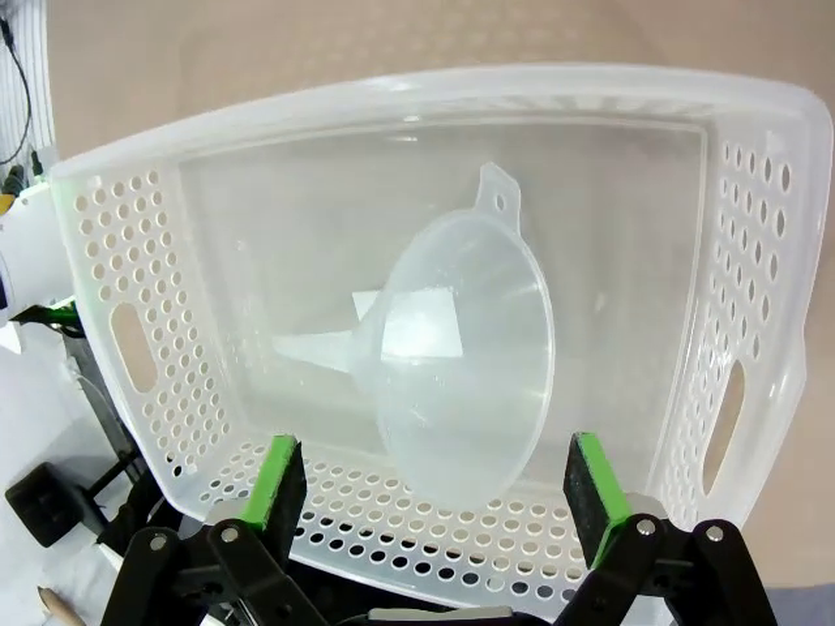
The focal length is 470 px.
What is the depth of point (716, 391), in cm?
14.8
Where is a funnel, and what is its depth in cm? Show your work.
Location: (455, 365)
Opposite edges: (394, 263), (539, 436)
Apparent size = sqrt((539 - 394)^2 + (436 - 263)^2) = 226 px
Actual size: about 11.2 cm
Depth = focal length * actual size / apparent size = 470 * 11.2 / 226 = 23.3 cm
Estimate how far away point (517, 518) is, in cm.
23.9
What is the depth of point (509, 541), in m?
0.226
